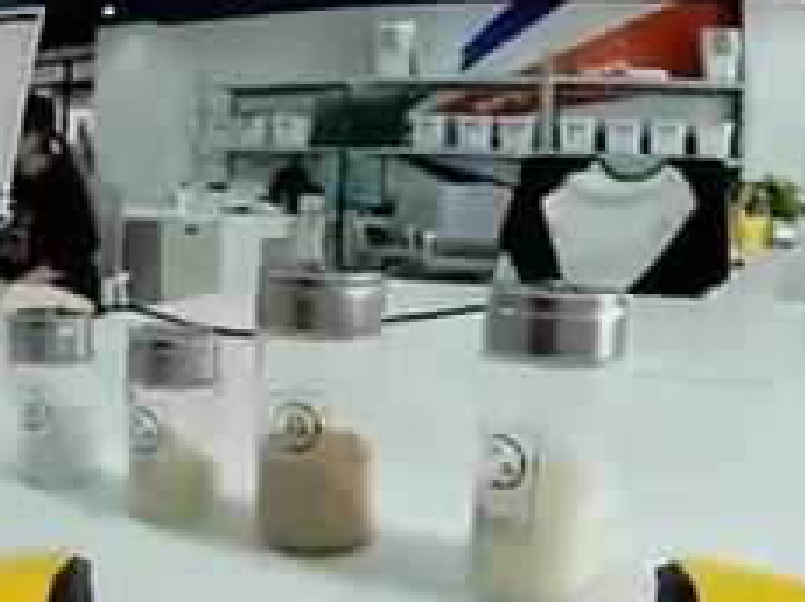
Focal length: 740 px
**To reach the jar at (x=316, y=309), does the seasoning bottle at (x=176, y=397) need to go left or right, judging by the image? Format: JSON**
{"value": "right"}

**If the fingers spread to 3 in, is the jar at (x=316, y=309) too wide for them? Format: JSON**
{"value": false}

